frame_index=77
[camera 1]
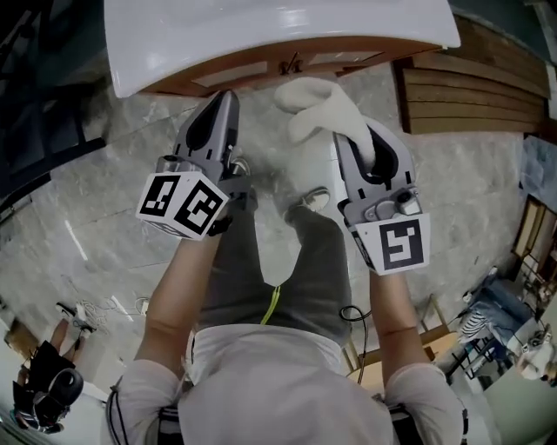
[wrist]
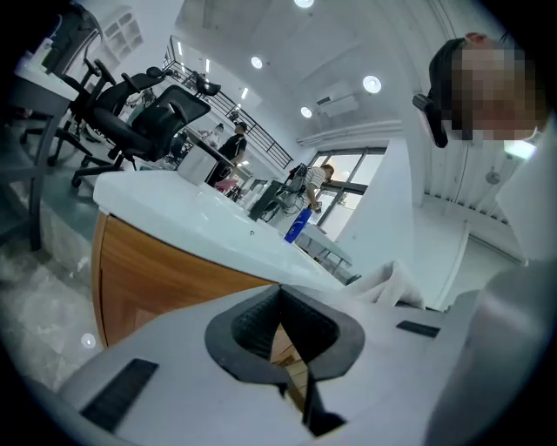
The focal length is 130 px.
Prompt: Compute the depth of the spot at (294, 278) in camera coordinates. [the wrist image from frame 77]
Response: 0.22 meters.

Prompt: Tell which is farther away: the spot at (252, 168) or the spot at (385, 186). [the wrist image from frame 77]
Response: The spot at (252, 168).

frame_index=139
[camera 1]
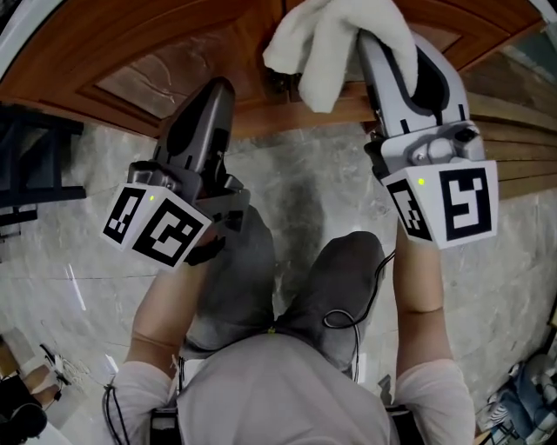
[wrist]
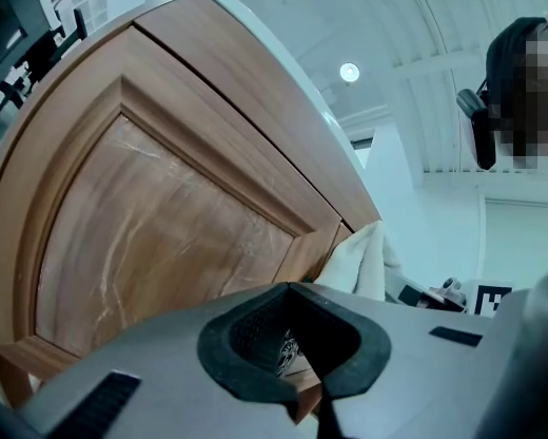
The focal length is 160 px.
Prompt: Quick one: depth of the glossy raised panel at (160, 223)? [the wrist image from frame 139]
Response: 0.10 meters.

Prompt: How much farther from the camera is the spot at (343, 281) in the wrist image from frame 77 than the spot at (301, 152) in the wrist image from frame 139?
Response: 2.16 meters.

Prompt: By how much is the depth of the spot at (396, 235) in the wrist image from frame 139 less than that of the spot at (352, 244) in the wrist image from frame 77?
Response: 0.39 meters.

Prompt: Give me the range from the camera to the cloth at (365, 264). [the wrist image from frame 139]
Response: 0.16 meters.

